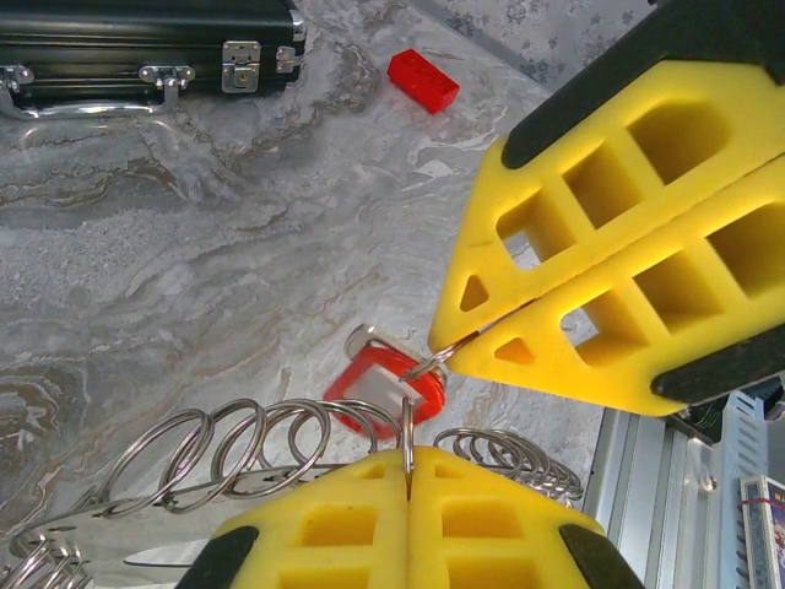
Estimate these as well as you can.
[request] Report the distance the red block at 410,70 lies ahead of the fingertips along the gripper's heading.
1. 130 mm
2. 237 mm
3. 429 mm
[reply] 3.
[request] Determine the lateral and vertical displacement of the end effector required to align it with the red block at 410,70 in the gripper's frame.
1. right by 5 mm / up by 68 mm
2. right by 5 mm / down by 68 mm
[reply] 1.
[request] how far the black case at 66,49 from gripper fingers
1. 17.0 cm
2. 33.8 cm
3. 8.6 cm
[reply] 2.
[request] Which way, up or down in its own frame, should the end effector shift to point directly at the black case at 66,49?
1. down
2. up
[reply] 2.
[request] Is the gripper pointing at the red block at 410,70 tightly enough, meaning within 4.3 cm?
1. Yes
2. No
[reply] 2.
